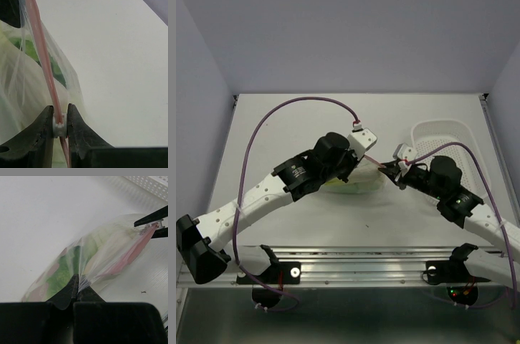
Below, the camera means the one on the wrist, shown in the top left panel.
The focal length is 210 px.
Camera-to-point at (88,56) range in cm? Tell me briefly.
Around 47.4 cm.
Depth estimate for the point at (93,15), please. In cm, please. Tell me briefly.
Depth: 54.7 cm.
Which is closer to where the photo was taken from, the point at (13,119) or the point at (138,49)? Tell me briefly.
The point at (13,119), it seems.
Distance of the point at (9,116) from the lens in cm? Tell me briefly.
Roughly 35.3 cm.
